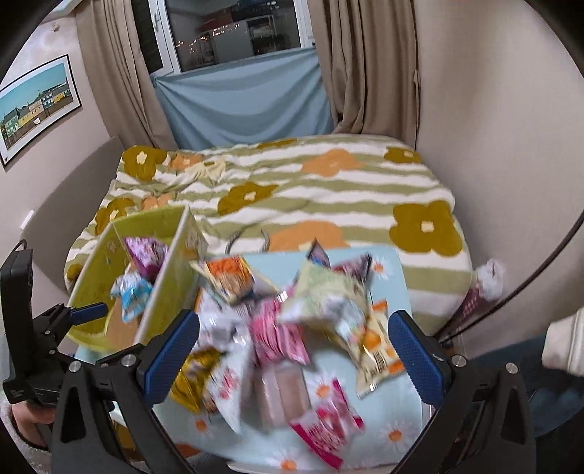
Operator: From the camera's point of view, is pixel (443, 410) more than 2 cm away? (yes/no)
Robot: yes
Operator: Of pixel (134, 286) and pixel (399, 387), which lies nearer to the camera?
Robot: pixel (399, 387)
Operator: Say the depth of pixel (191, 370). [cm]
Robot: It's 27.5 cm away.
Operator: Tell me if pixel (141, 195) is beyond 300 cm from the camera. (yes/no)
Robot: no
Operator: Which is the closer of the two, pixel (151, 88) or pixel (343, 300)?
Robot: pixel (343, 300)
